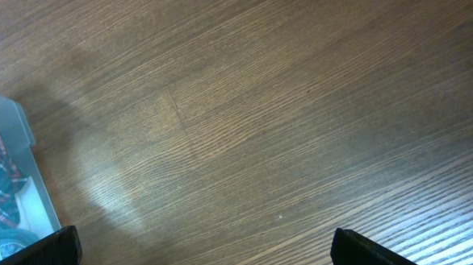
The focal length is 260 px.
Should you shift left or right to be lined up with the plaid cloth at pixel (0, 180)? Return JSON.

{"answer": "left"}

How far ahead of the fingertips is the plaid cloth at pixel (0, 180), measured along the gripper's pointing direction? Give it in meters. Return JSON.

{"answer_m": 0.164}

